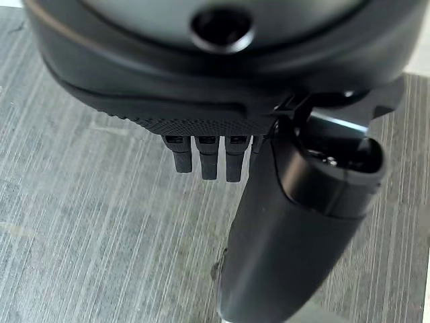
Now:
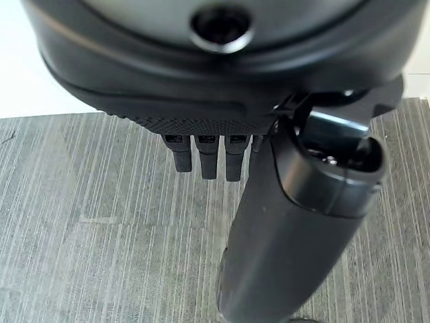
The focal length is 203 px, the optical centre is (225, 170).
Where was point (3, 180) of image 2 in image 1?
[8, 72]
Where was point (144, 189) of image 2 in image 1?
hidden
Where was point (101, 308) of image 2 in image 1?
[105, 209]
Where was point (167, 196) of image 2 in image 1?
hidden
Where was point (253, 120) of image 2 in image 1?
on the gripper
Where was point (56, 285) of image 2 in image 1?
[60, 182]
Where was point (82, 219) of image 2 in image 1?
[92, 126]
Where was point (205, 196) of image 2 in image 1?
hidden
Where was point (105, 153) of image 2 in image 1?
hidden
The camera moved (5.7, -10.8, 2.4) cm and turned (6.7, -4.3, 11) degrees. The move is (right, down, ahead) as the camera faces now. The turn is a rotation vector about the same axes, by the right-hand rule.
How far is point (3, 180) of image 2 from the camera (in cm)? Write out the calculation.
Match in image 1: (8, 72)
Lens distortion: too large to triangulate
Depth by eye ~ 54.9 cm
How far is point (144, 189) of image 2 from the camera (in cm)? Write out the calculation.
Match in image 1: hidden, so can't triangulate
Depth by eye ~ 51.8 cm
